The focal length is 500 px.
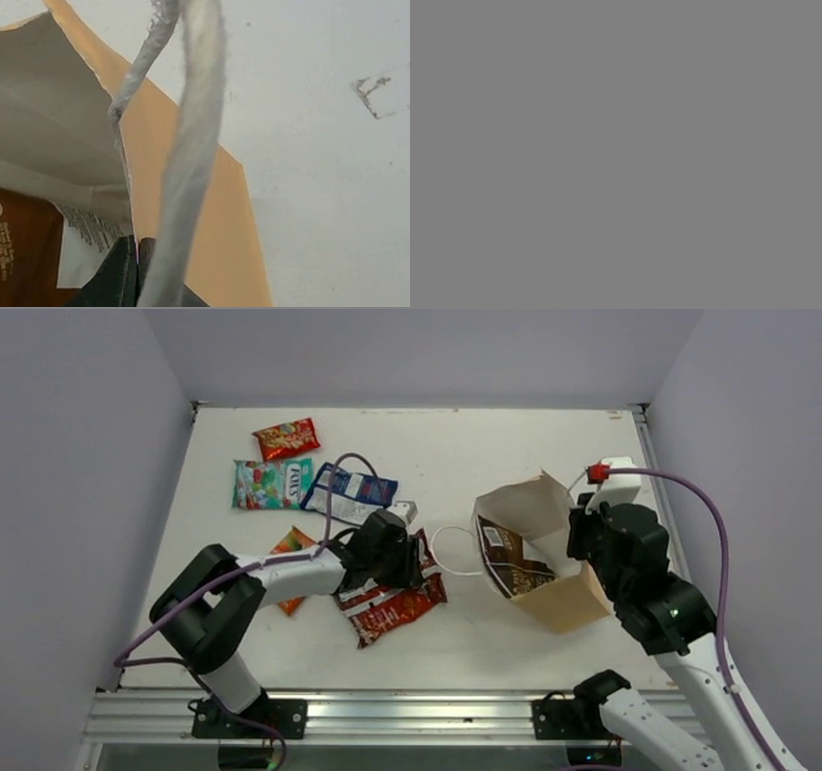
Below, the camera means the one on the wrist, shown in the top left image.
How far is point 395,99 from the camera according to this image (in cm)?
51.0

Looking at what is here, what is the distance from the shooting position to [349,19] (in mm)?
540

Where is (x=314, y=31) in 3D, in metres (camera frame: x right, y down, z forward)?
(0.108, -0.122, 0.528)

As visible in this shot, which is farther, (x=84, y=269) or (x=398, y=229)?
(x=398, y=229)

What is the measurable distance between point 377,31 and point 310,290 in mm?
278

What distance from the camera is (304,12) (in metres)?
0.54

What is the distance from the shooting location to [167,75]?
19.08 inches

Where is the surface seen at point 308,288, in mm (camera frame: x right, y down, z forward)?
(85, 114, 424)

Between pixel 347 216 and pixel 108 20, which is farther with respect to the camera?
pixel 108 20

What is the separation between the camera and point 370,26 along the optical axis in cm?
54.0

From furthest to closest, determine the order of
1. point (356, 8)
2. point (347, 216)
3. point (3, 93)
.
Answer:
point (356, 8) → point (347, 216) → point (3, 93)

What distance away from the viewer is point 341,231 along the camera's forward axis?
449 millimetres

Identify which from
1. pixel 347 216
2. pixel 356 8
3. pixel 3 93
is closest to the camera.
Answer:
pixel 3 93

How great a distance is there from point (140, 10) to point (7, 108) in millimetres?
305

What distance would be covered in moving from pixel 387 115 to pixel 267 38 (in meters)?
0.14

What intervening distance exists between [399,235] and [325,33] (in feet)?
0.69

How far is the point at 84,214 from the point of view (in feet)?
1.03

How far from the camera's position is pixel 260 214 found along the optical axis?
1.456ft

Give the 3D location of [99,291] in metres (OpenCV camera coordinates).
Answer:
(-0.021, 0.028, 0.097)

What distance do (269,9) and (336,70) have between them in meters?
0.09

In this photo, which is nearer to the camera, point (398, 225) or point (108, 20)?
point (398, 225)

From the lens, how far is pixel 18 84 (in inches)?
8.66

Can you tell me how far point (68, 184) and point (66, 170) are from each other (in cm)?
1.6
